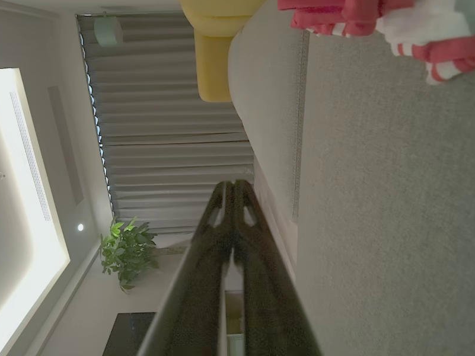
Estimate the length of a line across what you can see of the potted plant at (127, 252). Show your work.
Actual span ≈ 70.3 cm
Edges: (125, 227), (131, 289)
Span in the image = √((131 − 125)² + (289 − 227)²) = 62 px
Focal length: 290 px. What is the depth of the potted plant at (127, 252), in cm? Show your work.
Depth = focal length × actual span / span in the image = 290 × 70.3 / 62 = 328.8 cm
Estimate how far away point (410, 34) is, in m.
0.135
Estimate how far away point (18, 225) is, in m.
2.631
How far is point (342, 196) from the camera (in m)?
0.256
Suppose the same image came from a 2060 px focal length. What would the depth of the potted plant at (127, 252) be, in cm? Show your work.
Depth = focal length × actual span / span in the image = 2060 × 70.3 / 62 = 2335.8 cm
